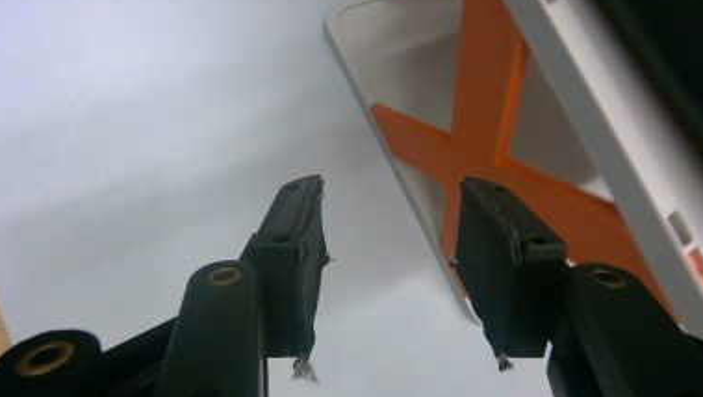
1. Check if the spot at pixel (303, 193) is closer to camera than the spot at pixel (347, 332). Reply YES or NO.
YES
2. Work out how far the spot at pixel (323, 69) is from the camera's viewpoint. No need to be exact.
12 inches
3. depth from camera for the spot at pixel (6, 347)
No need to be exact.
10 inches
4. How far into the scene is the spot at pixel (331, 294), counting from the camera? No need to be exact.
10 inches
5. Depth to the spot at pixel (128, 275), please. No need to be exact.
10 inches
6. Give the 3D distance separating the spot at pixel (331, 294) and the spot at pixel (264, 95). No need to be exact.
6 inches
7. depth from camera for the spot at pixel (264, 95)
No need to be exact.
11 inches
